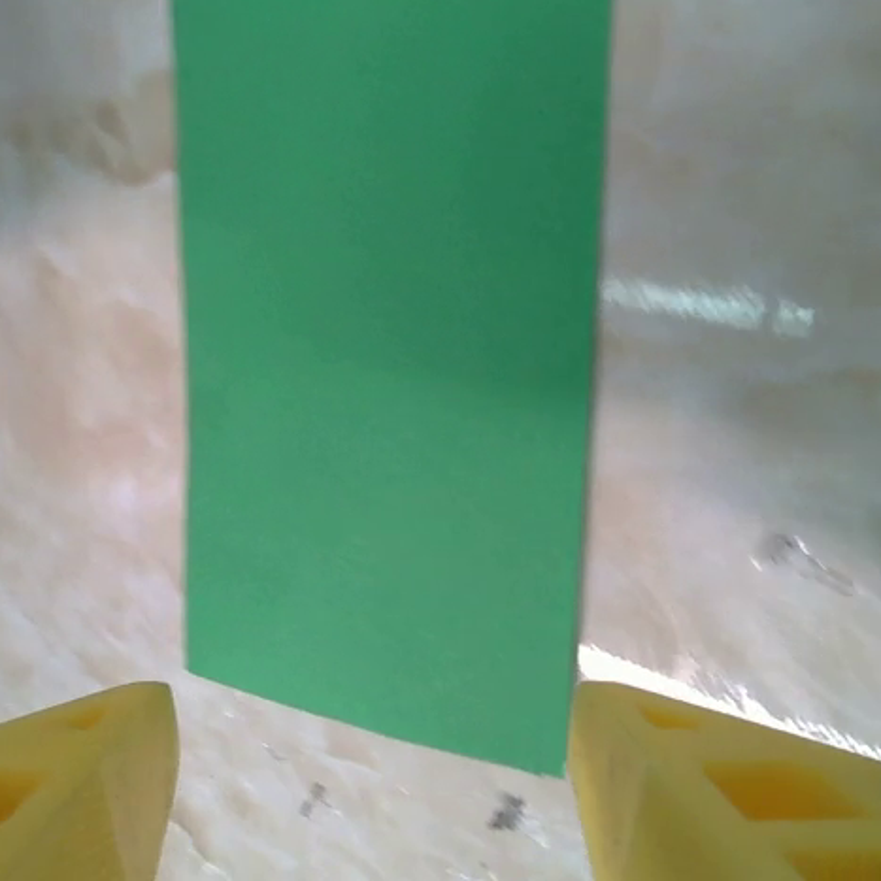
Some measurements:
Quick check: fingertips to the green paper seen at column 393, row 134, along the approach axis, how far? Answer: Still 83 mm.
Looking through the gripper camera, what's the vertical distance between the gripper's aim line and the green paper seen at column 393, row 134? Answer: 63 mm up in the wrist view.
How far left or right of the fingertips is the green paper seen at column 393, row 134? Answer: Should be 4 mm right.
